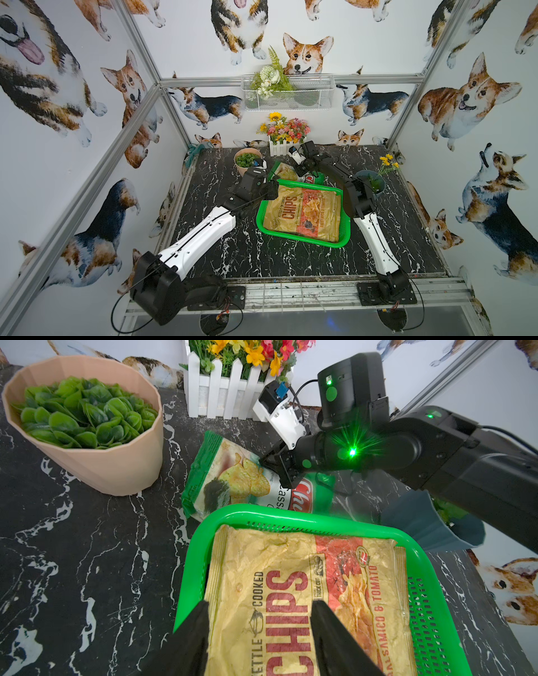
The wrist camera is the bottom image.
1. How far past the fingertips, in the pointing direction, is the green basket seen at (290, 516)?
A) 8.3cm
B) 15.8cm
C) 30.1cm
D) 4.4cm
B
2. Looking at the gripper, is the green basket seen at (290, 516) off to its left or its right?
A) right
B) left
A
